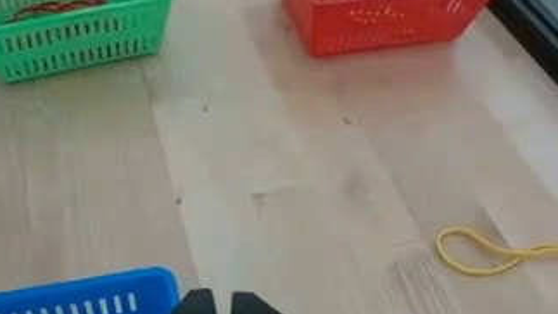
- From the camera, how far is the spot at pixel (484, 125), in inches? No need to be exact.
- 17 in
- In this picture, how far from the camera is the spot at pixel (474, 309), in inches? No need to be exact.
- 13 in
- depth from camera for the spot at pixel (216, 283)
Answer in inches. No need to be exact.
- 12 in
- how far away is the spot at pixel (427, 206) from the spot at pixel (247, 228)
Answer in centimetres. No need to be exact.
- 12 cm
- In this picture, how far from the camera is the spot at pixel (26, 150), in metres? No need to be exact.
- 0.36 m
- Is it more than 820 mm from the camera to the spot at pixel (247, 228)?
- No
